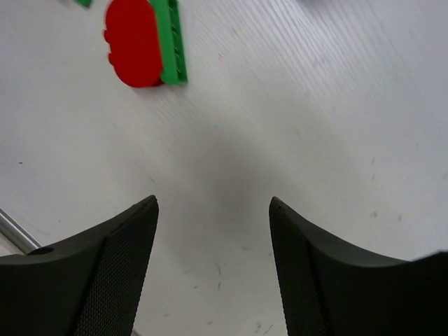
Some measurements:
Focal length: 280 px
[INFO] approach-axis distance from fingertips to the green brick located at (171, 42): 11.2 cm
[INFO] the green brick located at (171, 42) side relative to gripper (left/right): left
